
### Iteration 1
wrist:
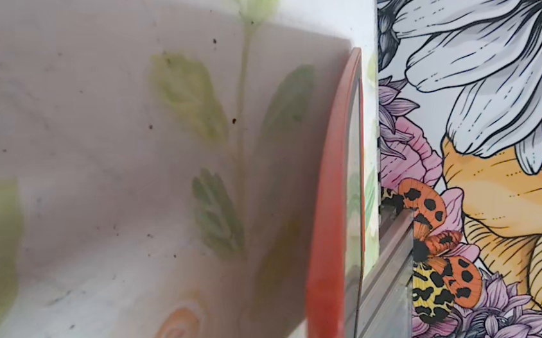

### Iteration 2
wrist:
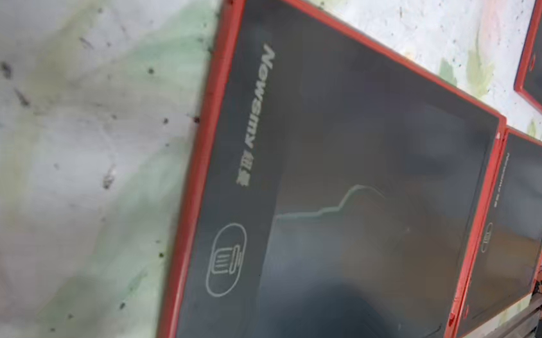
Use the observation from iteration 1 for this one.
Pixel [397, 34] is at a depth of 36.8cm.
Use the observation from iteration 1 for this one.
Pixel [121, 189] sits 14.1cm from the camera.
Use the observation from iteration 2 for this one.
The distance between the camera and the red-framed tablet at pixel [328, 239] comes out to 16.1cm.
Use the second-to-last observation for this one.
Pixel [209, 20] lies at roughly 16.2cm from the camera.
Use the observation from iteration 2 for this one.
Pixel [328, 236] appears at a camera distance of 16.1cm.
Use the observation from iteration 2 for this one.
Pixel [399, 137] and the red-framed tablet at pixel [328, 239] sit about 5.3cm from each other.
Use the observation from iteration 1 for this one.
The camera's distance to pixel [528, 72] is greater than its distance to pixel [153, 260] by 16.3cm.
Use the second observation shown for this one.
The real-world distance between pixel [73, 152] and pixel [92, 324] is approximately 3.9cm.
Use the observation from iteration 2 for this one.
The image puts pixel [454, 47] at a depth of 20.1cm.
